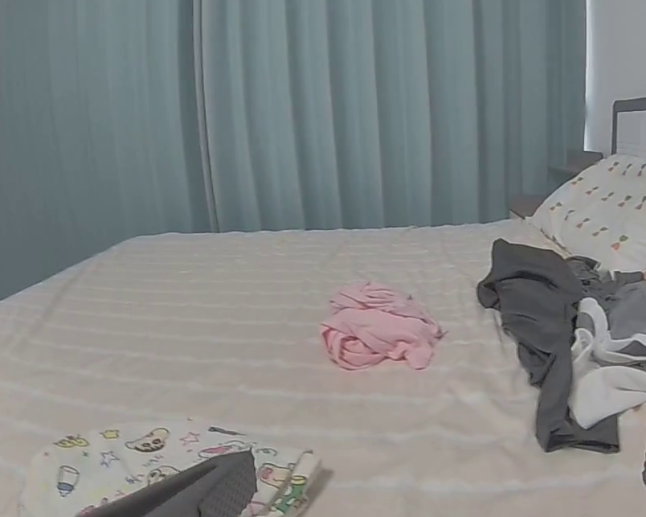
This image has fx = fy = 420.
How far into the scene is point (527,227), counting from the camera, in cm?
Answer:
Around 124.3 cm.
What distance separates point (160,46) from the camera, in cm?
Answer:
Point (160,46) sits about 175.1 cm away.
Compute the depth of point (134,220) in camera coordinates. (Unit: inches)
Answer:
I'd say 79.9 in.
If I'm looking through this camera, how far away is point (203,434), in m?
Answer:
Around 0.478 m.
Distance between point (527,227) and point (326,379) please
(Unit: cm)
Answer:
Straight line: 94.9 cm.
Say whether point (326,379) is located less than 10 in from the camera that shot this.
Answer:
no
